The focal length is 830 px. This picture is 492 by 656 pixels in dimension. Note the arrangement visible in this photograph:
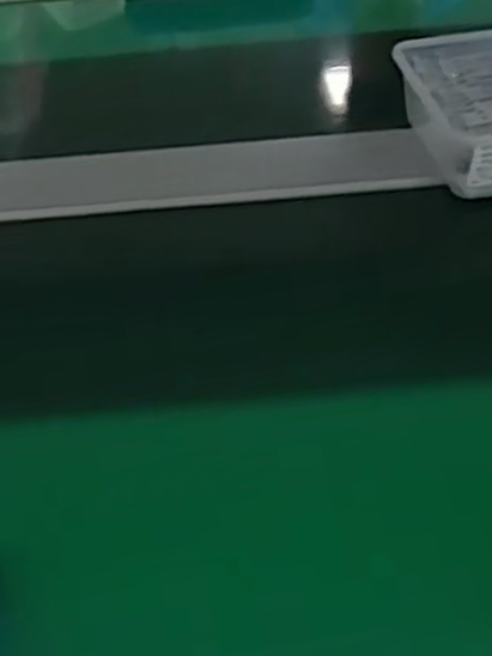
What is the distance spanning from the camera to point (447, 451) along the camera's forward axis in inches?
28.40

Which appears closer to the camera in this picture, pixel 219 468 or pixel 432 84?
pixel 432 84

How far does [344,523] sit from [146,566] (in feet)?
0.571

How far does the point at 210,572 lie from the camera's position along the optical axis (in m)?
0.733

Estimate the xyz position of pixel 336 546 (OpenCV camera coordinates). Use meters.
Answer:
(0.076, 0.185, 0.729)

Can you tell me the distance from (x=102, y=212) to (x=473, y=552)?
0.425m

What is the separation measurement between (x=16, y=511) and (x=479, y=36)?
57.3cm

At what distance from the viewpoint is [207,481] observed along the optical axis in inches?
29.39

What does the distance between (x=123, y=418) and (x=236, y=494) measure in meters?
0.120

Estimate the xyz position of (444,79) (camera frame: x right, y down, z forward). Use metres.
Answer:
(0.161, -0.203, 0.677)

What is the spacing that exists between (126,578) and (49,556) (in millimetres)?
69

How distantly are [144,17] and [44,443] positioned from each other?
0.688 meters

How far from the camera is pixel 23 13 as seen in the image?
3.685 ft

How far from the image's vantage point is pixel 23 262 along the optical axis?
73.7cm

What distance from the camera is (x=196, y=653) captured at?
0.712 metres

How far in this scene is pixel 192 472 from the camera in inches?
29.40

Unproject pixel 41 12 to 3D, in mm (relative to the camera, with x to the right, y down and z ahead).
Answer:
(-296, -455, 1155)

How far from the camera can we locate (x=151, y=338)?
0.749 meters

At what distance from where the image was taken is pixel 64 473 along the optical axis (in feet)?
2.412

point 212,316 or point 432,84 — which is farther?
point 212,316
